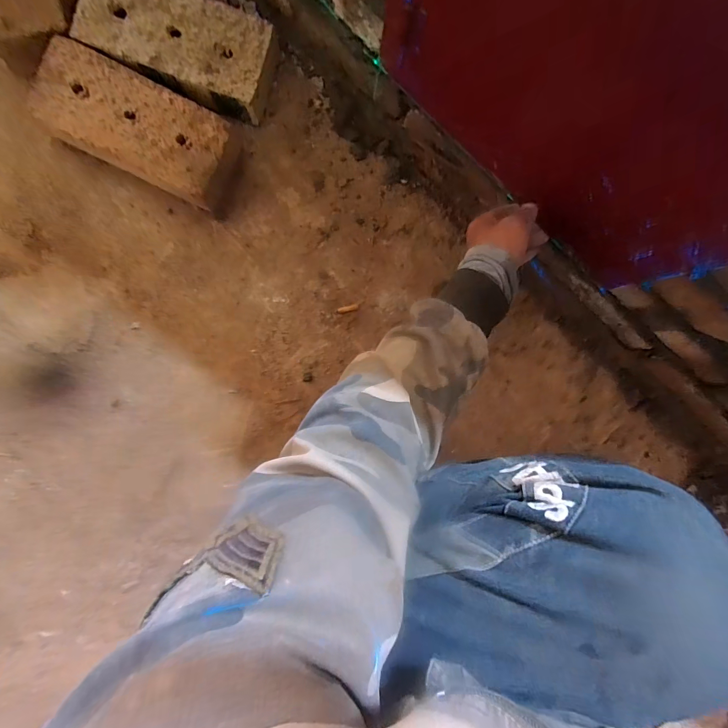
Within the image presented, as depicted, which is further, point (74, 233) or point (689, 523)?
point (74, 233)

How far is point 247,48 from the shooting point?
1.538 feet

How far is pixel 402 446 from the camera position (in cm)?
26.7

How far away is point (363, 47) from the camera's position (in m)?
0.44

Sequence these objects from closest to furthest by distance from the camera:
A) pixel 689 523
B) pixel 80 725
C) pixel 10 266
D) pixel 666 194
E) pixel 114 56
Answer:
pixel 80 725 < pixel 689 523 < pixel 666 194 < pixel 114 56 < pixel 10 266

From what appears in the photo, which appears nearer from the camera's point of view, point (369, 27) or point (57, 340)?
point (369, 27)

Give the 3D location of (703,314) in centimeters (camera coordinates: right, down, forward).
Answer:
(37.3, -5.4, 39.5)

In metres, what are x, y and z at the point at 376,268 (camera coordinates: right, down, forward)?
(0.019, -0.145, 0.550)

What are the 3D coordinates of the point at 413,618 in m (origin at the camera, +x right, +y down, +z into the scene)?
(0.033, 0.168, 0.238)

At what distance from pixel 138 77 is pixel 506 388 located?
666 millimetres

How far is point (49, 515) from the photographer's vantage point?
0.55m

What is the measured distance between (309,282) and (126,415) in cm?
32.6

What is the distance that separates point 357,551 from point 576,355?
0.55m

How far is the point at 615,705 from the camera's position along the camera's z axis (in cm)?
19.0

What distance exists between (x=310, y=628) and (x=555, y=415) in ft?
1.81

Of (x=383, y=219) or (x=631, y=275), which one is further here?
(x=383, y=219)

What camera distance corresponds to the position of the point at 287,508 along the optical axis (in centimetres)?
20.2

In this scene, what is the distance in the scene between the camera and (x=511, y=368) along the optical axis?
0.59 meters

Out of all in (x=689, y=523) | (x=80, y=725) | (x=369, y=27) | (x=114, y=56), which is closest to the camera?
(x=80, y=725)

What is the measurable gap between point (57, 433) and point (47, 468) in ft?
0.18

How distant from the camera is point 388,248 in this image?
55.0cm

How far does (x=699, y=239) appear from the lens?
0.32 m

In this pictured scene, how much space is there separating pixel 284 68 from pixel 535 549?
668 mm
